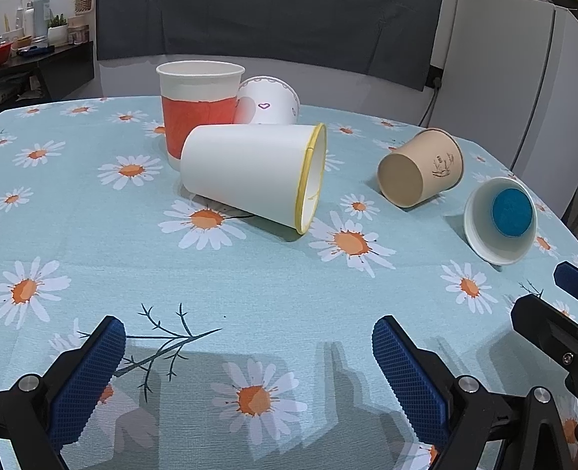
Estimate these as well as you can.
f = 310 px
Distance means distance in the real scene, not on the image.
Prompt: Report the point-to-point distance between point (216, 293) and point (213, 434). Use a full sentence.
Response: distance from point (216, 293) to point (213, 434) is roughly 7.9cm

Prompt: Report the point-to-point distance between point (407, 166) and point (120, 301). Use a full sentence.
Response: distance from point (407, 166) to point (120, 301) is roughly 24.2cm

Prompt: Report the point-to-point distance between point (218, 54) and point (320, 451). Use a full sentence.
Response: distance from point (218, 54) to point (320, 451) is roughly 100.7cm

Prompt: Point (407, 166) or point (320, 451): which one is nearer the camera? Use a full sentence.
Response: Between point (407, 166) and point (320, 451), the lens is nearest to point (320, 451).

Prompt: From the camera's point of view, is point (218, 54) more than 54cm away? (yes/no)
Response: yes

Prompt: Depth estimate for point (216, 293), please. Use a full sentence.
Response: The camera is separated from point (216, 293) by 16.5cm.

